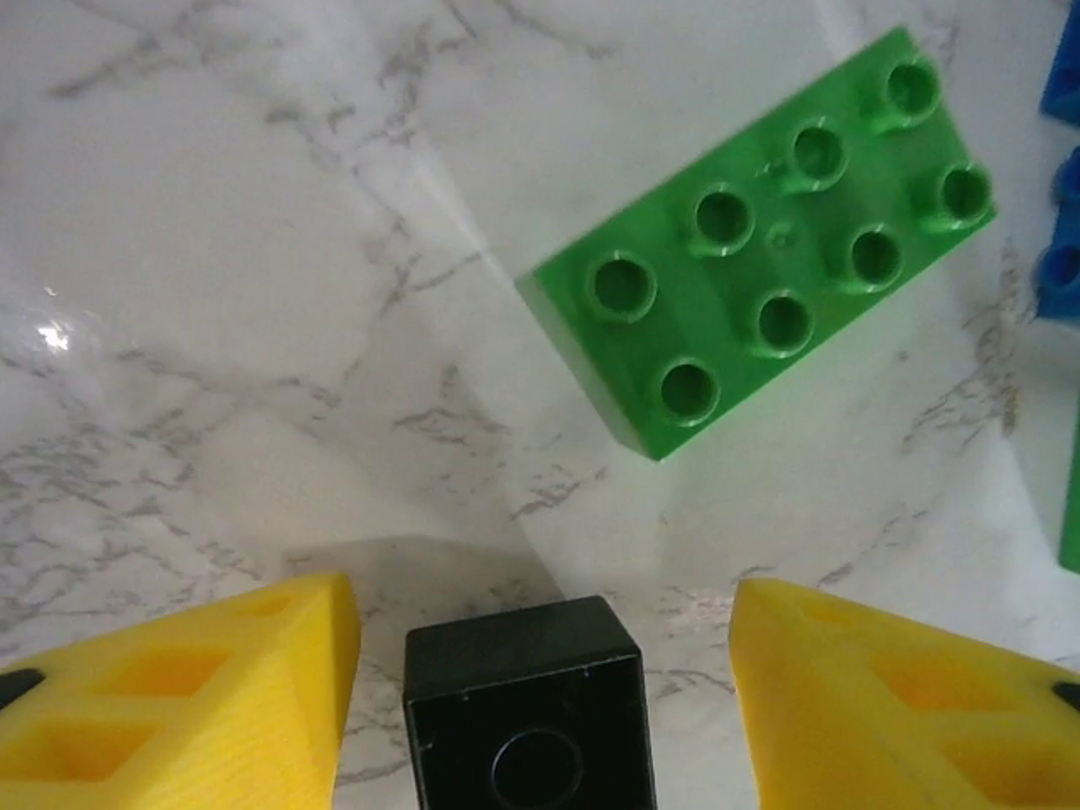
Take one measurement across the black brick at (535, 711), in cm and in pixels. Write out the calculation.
Physical size ≈ 3.1 cm
Edges: (406, 725), (645, 700)
Size in the image = √((645 - 406)² + (725 - 700)²) = 240 px
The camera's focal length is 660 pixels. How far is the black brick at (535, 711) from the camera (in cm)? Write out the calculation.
Distance from the camera = focal length × physical size / size in the image = 660 × 3.1 / 240 = 8.5 cm
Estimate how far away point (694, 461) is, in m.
0.112
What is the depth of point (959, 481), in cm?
12.1
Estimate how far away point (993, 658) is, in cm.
6.8
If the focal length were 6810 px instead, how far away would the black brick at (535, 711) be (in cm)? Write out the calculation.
Distance from the camera = focal length × physical size / size in the image = 6810 × 3.1 / 240 = 88.0 cm
